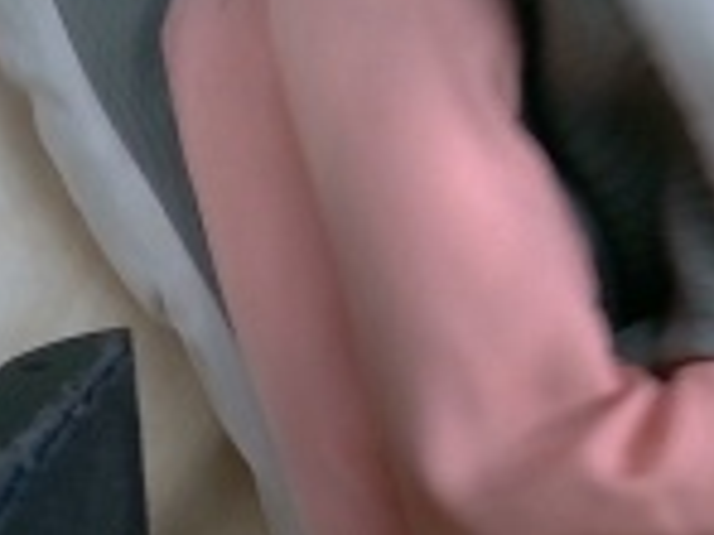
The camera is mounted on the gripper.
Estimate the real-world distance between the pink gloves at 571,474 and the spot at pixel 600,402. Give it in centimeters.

0.6 centimeters

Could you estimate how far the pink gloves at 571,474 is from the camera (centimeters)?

7.0 centimeters

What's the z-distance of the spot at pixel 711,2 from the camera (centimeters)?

8.0 centimeters

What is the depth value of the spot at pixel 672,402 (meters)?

0.072 meters

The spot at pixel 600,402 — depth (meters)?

0.072 meters

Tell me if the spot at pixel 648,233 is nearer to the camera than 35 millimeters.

No

